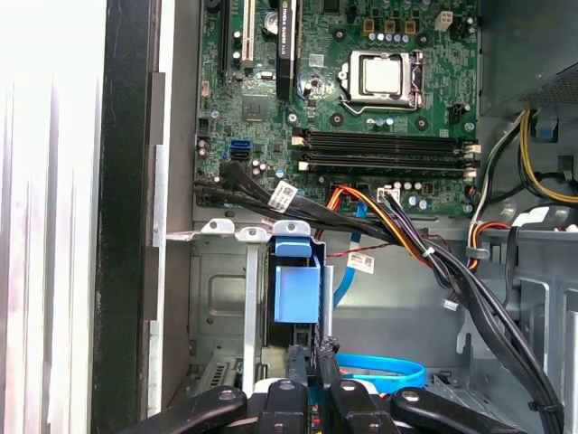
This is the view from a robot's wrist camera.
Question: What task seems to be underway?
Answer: A gripper is reaching for a blue part inside an open desktop computer case, seemingly to handle or remove it.

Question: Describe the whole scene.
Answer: An open metal computer case has a green motherboard at the top, with a processor, black memory slots and an expansion card. Black, orange and yellow cables run across the middle and right side. Below them, a black gripper reaches in from the bottom edge toward a blue plastic part, with a blue loop lying nearby.

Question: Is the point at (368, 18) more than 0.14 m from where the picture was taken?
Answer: yes

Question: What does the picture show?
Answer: It shows the inside of an open computer case with a green motherboard, bundled cables and a blue plastic part near a black gripper.

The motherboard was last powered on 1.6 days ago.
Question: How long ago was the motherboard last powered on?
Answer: 1.6 days ago

